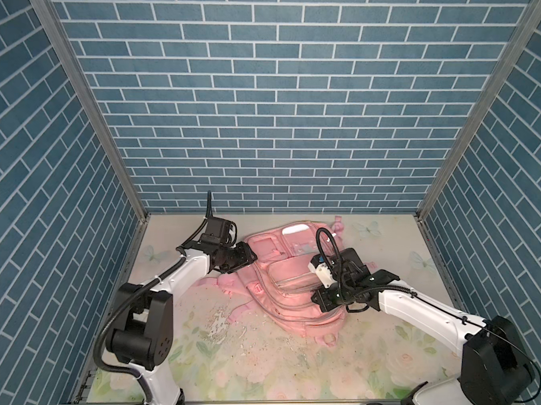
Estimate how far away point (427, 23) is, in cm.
75.6
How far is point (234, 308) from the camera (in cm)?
95.2
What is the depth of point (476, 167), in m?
0.952
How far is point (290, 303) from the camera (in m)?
0.871
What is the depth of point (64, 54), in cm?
78.2
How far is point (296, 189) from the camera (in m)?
1.176
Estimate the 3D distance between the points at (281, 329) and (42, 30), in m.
1.017
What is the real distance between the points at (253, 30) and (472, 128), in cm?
75.6
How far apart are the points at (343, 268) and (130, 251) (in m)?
0.876
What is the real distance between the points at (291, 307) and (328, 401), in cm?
26.6
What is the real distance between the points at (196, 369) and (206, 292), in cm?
25.1
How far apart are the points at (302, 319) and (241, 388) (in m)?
0.252
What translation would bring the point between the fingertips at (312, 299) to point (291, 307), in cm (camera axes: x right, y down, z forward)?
-6.2, 2.4, 0.3
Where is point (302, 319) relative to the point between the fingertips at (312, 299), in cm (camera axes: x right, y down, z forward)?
-3.1, 6.2, 0.2
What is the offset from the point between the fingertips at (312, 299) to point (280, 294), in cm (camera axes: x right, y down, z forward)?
-9.3, -1.0, 2.3
